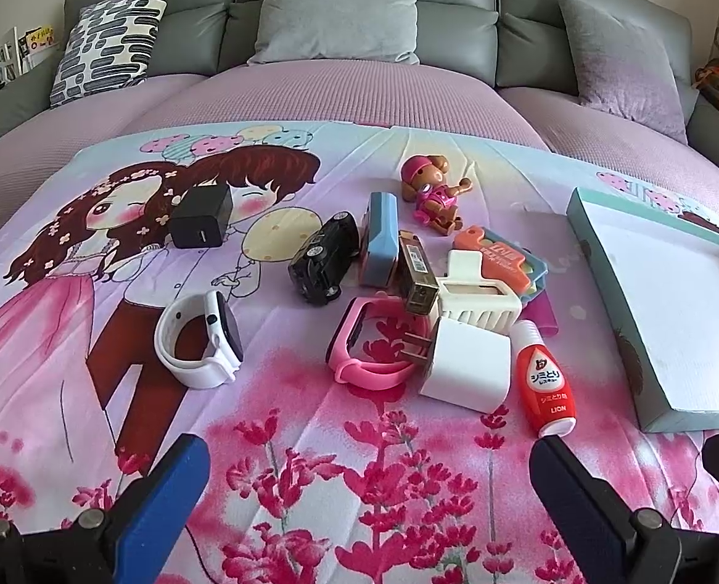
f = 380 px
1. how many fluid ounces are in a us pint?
there are 16 us fluid ounces in a us pint.
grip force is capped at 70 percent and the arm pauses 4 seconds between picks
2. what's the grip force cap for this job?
70 percent
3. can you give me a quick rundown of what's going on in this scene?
a bunch of small items like toys, wristbands and chargers are spread out on a colorful printed cloth, with an open tray-like box off to the right. a sofa with cushions sits behind them, and dark gripper parts show at the bottom corners.
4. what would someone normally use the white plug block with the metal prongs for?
it plugs into a wall outlet to power or charge electronic devices.
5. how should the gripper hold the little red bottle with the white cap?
gently around the middle, without squeezing
6. Which sits closer to the camera, the black adapter at (203, 217) or pixel (389, 391), in this frame?
pixel (389, 391)
7. The blue case at (382, 239) — depth? Measure in inches.
roughly 9.0 inches
8. distance from camera to the brown box at (415, 273)? Measure in inches.
roughly 8.4 inches
